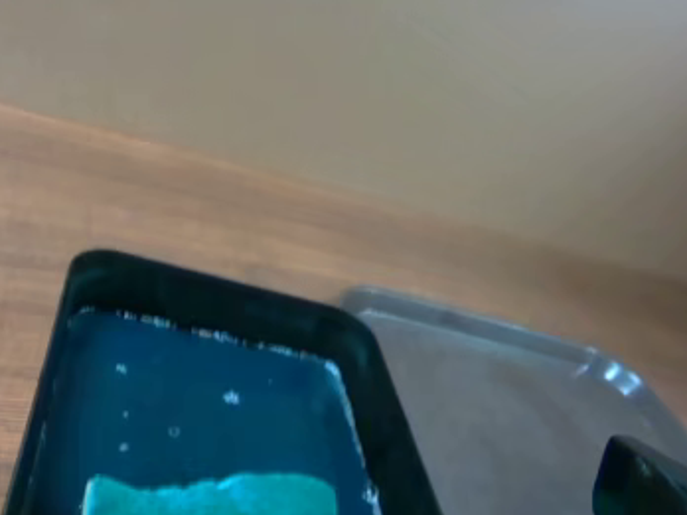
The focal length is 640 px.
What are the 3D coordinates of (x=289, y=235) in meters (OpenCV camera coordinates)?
(-0.048, -0.019, 0.556)

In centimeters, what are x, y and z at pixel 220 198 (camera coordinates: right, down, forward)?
(-11.0, -5.3, 56.1)

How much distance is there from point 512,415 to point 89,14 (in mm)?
462

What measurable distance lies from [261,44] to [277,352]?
1.024 feet

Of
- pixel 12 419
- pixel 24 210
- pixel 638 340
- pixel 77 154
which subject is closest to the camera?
pixel 12 419

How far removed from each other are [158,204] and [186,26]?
0.167 metres

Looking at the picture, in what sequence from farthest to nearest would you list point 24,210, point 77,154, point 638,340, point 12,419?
point 638,340, point 77,154, point 24,210, point 12,419

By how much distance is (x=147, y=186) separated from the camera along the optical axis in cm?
52.0

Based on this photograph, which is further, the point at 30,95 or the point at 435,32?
the point at 435,32

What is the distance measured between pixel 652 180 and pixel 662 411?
36.9cm

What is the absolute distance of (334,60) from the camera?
23.98 inches

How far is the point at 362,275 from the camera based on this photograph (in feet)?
1.818

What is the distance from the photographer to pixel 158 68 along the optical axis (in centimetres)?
56.1

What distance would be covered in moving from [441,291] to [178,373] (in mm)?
303

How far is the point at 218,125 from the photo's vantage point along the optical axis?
61.1 cm

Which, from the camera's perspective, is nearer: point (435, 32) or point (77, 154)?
point (77, 154)

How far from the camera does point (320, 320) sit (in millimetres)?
401

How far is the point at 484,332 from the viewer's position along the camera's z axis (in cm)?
54.3

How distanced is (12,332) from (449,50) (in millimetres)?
486

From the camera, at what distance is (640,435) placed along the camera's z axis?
0.527 metres

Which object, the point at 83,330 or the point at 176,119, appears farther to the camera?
the point at 176,119

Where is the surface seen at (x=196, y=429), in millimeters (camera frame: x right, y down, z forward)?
(-76, 88, 325)

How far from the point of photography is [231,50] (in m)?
0.574
